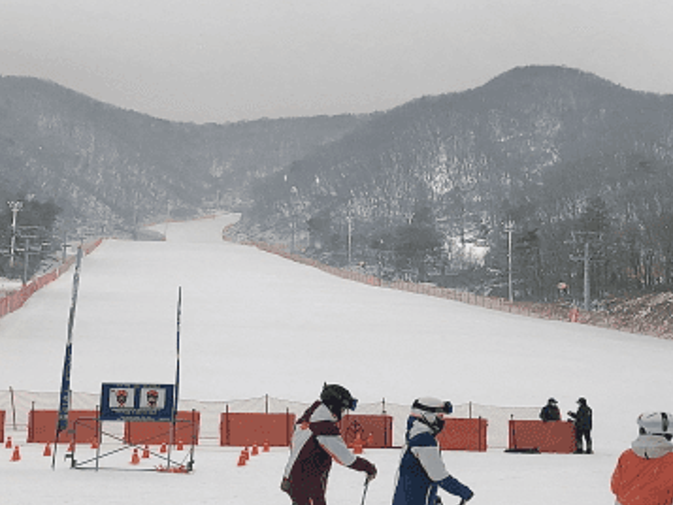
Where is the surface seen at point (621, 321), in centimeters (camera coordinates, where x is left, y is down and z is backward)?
(-2128, 514, -7112)

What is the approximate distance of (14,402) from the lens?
77.3ft

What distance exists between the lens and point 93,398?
82.7ft

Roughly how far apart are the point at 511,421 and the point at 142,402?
8.45 m

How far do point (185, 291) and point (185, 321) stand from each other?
13332mm

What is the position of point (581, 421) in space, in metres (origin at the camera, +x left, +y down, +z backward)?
(-5.30, 3.65, -20.58)

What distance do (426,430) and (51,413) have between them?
16.0 m

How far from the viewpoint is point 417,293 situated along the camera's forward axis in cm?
7318

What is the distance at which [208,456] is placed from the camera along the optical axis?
1911 cm

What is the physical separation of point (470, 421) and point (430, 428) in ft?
49.0

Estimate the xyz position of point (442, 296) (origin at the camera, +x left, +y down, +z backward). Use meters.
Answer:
(-7.91, 3.32, -71.93)

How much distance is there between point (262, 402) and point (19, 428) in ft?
20.1

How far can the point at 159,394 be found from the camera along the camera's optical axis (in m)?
17.5

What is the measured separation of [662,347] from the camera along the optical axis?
4347cm

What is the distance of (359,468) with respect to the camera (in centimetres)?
757

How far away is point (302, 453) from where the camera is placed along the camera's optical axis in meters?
7.91

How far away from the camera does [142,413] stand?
17300 millimetres
